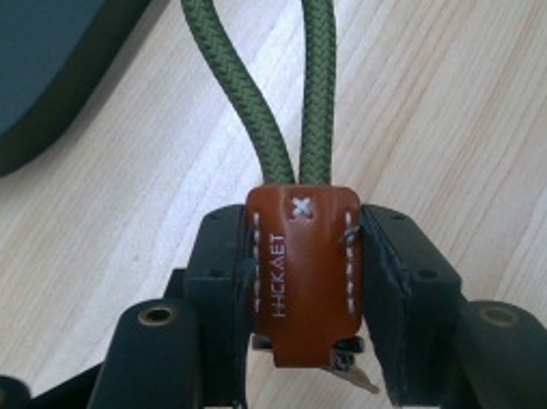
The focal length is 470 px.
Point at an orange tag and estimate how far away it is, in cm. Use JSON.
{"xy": [300, 216], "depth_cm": 9.8}
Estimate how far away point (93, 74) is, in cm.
20.0
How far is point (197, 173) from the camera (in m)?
0.20
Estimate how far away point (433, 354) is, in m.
0.08
